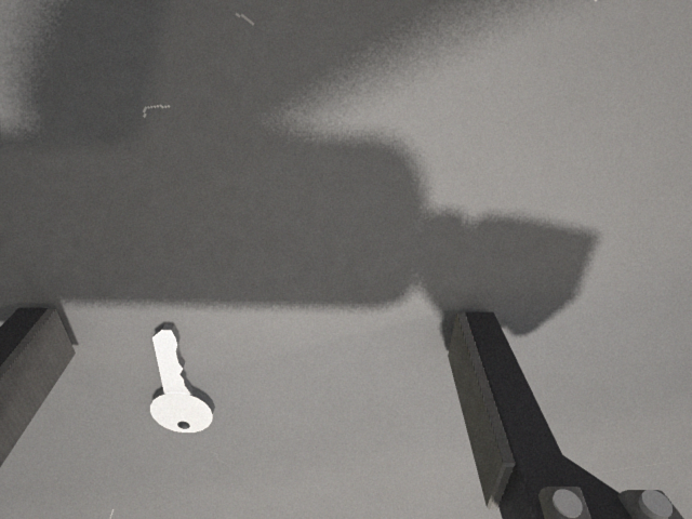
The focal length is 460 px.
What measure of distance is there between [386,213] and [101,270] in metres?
0.074

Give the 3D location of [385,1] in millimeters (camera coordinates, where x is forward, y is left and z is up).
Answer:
(83, -7, 47)

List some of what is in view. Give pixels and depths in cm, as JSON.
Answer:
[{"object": "key", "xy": [176, 390], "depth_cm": 13.6}]

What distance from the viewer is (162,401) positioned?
138 millimetres

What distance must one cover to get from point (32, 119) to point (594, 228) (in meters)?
0.127

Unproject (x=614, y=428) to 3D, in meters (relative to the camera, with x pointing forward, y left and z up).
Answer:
(0.150, -0.088, -0.056)

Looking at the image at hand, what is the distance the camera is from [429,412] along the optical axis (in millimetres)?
146

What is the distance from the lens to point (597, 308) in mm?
122

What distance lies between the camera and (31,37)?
8.6cm

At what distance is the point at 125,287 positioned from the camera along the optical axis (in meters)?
0.119

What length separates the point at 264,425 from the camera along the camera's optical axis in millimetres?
150

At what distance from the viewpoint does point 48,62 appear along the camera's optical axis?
8.8 centimetres

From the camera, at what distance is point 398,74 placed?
89mm
